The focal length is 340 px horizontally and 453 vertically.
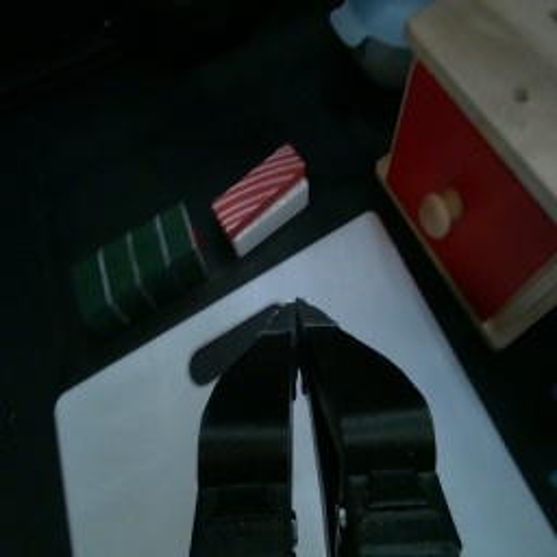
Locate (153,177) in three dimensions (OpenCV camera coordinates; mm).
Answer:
(-123, -72, 330)

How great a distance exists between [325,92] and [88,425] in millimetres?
311

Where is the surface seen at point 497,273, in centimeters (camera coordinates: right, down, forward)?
(13.8, -0.2, 21.5)

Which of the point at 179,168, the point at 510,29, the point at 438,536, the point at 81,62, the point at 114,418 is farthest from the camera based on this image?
the point at 81,62

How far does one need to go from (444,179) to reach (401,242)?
0.206 feet

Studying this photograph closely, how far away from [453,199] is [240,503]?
208 millimetres

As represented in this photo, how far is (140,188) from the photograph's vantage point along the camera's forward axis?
326mm

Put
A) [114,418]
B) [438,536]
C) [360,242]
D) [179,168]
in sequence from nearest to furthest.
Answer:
1. [438,536]
2. [114,418]
3. [360,242]
4. [179,168]

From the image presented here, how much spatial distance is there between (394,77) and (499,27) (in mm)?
108

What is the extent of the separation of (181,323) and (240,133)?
157mm

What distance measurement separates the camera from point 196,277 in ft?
0.906

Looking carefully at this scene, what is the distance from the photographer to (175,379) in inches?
10.04

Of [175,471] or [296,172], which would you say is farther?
[296,172]

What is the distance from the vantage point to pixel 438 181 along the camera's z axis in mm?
233

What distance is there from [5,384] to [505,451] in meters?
0.364

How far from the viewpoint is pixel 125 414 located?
24.8cm

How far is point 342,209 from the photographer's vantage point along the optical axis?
299 mm

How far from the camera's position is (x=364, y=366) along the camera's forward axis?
0.090m

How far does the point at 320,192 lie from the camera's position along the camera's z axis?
0.307 m

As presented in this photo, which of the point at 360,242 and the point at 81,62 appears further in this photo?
the point at 81,62

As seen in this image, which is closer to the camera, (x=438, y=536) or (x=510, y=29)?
(x=438, y=536)

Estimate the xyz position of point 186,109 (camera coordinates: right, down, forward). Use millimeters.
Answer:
(-100, -133, 361)

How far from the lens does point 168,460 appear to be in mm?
234
